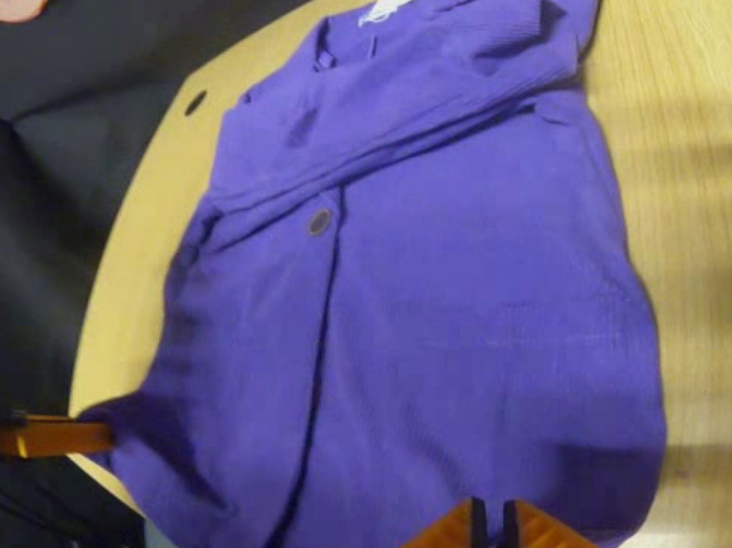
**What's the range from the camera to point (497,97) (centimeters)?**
Approximately 25.1 centimeters.

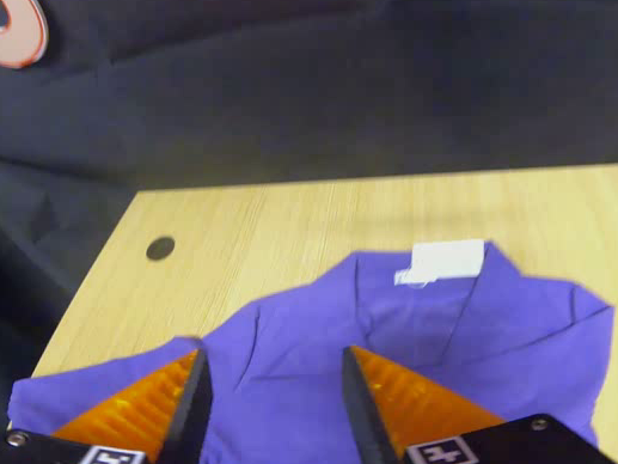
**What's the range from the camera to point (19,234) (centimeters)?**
Approximately 69.7 centimeters.

